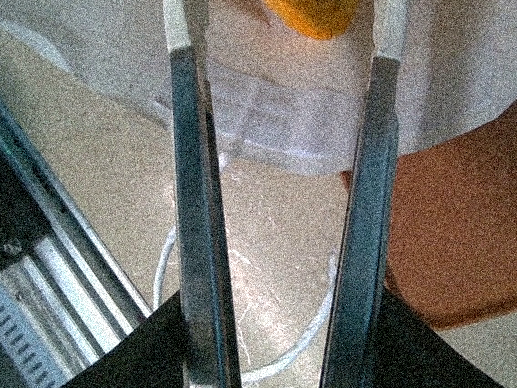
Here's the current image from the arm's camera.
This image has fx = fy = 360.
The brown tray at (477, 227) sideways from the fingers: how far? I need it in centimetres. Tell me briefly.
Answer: Approximately 14.6 cm to the right.
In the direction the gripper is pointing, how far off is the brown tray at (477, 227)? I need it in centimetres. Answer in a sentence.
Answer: I'd say 15.0 cm.
